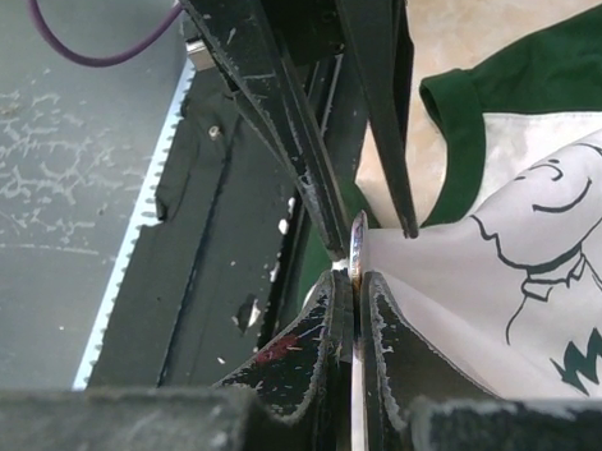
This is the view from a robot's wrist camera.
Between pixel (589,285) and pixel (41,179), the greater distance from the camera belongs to pixel (41,179).
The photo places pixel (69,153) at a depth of four hundred eighty millimetres.
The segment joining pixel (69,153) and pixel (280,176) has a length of one hundred ninety-four millimetres.
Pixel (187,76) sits four hundred sixty-five millimetres from the camera.
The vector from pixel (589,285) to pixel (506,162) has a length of ninety-eight millimetres.
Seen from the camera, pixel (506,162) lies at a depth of three hundred forty millimetres.
